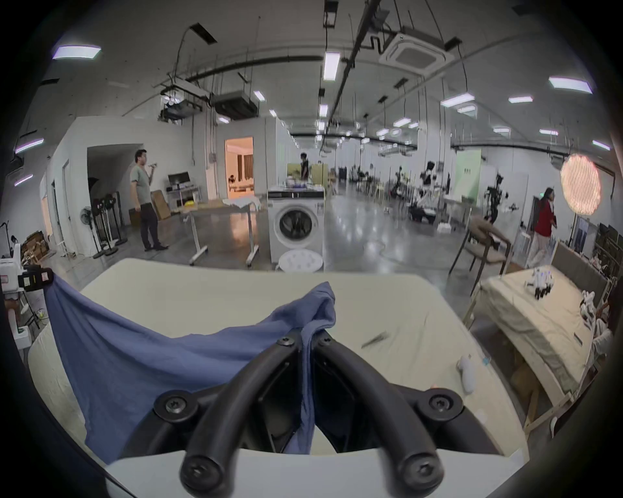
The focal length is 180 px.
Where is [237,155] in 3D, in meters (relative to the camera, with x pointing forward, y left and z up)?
(6.108, 2.856, 3.597)

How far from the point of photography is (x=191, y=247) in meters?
2.552

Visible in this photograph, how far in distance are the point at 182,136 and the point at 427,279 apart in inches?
306.47

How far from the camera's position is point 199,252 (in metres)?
2.175

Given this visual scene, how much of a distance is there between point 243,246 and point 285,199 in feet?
3.925

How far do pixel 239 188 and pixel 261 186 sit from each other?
98.9cm

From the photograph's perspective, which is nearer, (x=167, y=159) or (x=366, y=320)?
(x=366, y=320)

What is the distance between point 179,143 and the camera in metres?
4.578

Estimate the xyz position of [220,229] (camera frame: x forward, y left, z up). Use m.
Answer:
(3.425, 1.849, 0.399)

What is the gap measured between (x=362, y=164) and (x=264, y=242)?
6.050 m

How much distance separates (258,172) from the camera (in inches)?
245.63

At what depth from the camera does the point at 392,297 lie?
2.316ft

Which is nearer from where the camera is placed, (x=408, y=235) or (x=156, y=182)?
(x=408, y=235)

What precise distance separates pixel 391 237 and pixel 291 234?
6.341 ft

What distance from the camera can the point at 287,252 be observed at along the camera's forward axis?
4.569ft

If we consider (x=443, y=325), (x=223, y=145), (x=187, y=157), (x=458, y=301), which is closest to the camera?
(x=443, y=325)

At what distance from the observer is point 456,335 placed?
0.485 metres

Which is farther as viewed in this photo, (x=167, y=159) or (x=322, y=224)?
(x=167, y=159)

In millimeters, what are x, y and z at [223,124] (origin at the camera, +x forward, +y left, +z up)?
(5328, 3271, 4656)

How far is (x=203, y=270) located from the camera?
868mm

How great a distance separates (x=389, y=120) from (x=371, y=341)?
8783 millimetres

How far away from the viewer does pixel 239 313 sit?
0.609 meters

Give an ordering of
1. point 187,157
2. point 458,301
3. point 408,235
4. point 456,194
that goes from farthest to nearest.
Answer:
point 187,157 > point 456,194 > point 408,235 > point 458,301
